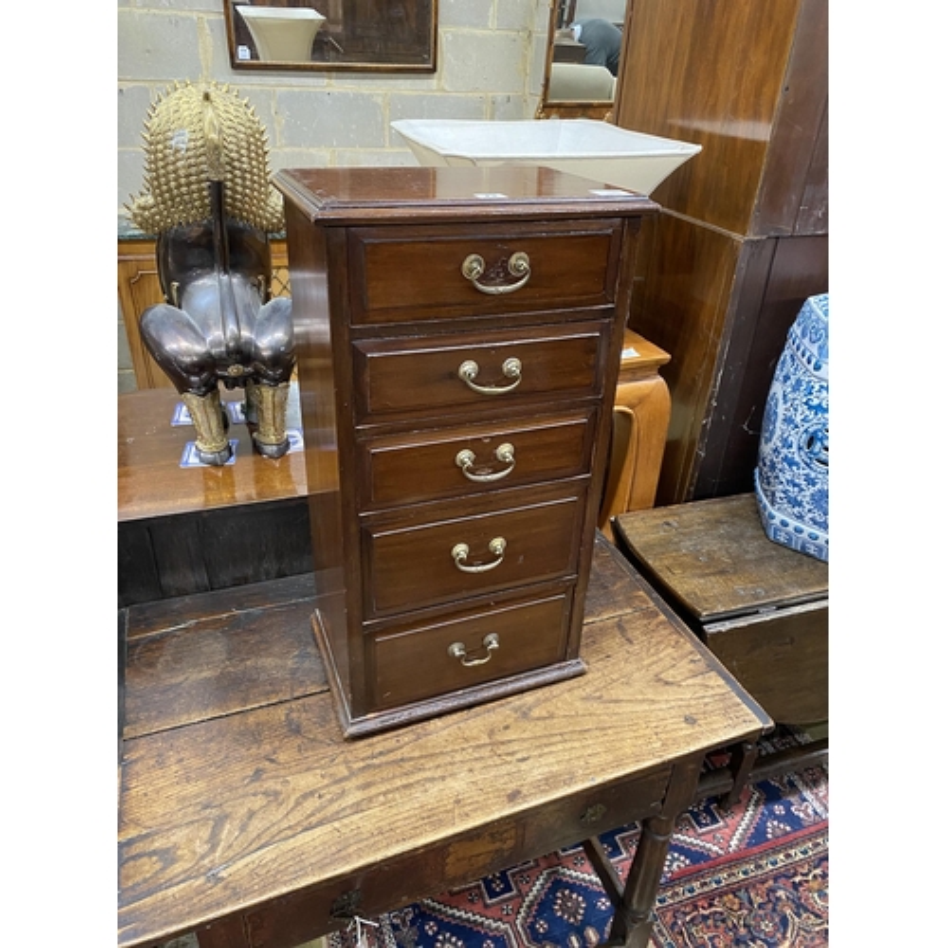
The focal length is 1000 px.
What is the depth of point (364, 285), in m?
1.226
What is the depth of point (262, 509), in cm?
180.8
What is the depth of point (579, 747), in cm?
152.8
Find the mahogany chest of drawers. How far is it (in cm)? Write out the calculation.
Pixel: (452, 423)
Edge pixels: (435, 713), (469, 173)
Size in pixels = √((469 - 435)² + (713 - 173)²) = 541 px
Real size ≈ 74.0 cm
Depth = focal length × real size / size in pixels = 1000 × 74.0 / 541 = 136.8 cm
